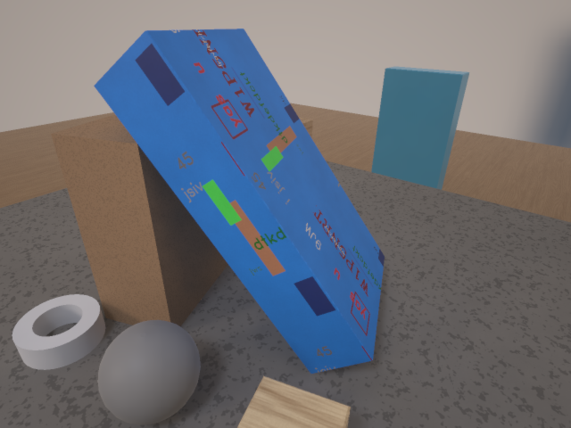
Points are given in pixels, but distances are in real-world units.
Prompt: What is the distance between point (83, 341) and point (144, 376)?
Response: Approx. 3.7 in

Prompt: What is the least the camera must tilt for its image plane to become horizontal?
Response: Approx. 62 deg

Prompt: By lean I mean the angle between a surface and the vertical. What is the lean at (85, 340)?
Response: Approx. 0 deg

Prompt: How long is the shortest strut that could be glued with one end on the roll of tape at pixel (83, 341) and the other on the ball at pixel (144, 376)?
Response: Approx. 1.7 in

